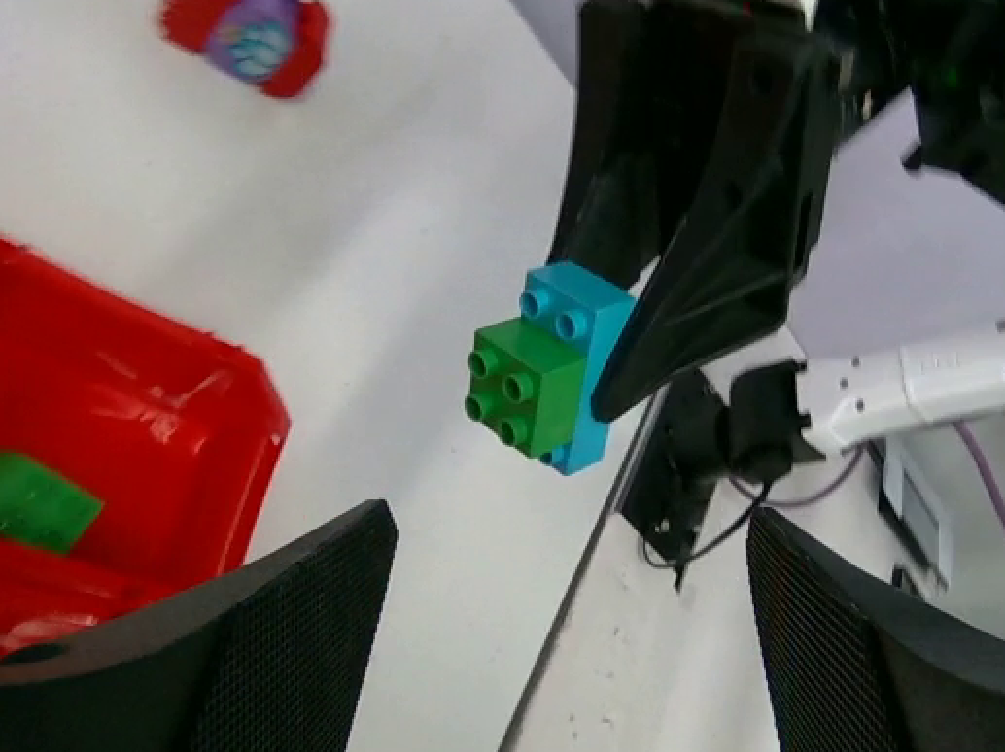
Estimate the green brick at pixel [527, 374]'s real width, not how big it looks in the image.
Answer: about 3.4 centimeters
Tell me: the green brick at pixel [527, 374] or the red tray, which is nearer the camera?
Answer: the green brick
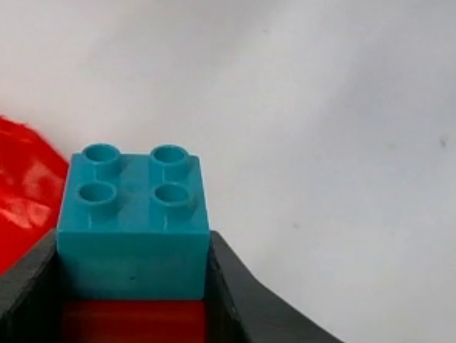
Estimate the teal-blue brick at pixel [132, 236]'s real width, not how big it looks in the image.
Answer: about 3.1 centimeters
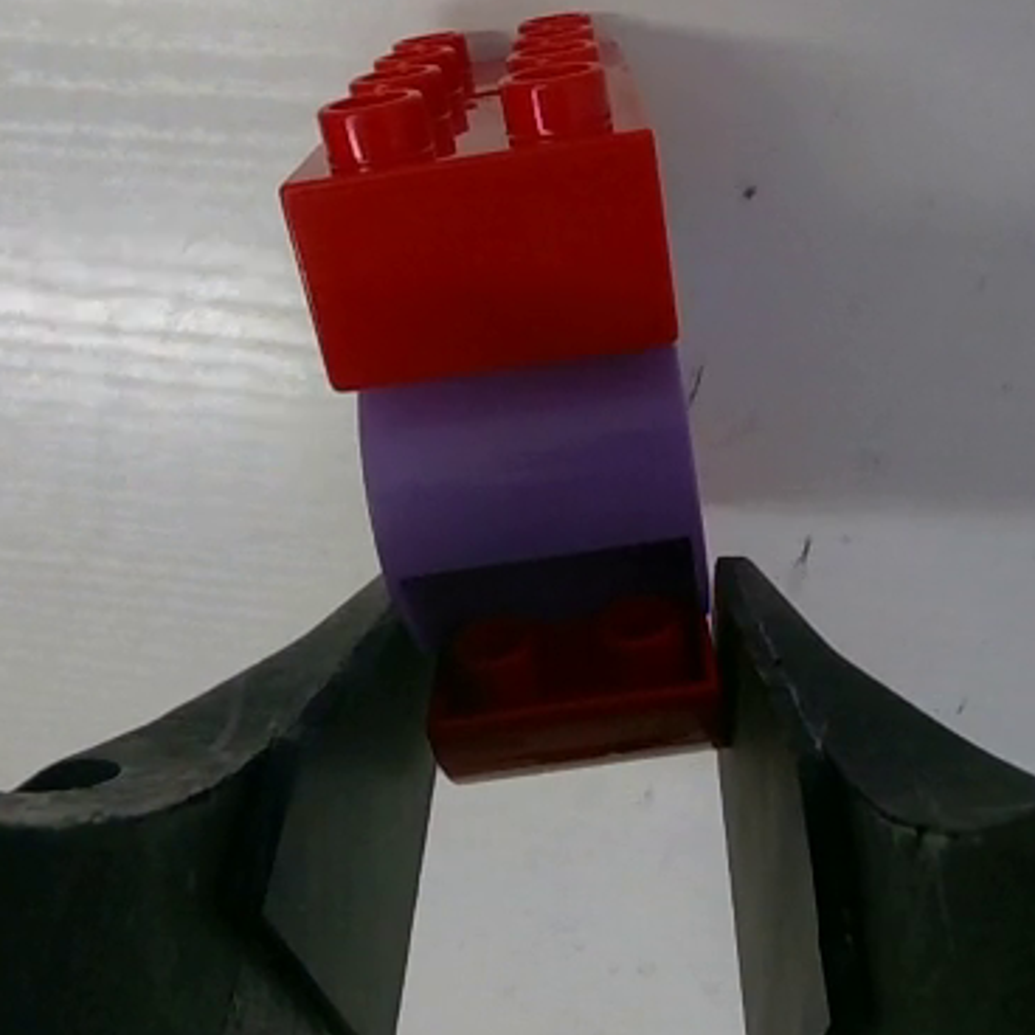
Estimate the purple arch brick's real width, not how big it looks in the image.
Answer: about 3.1 centimeters
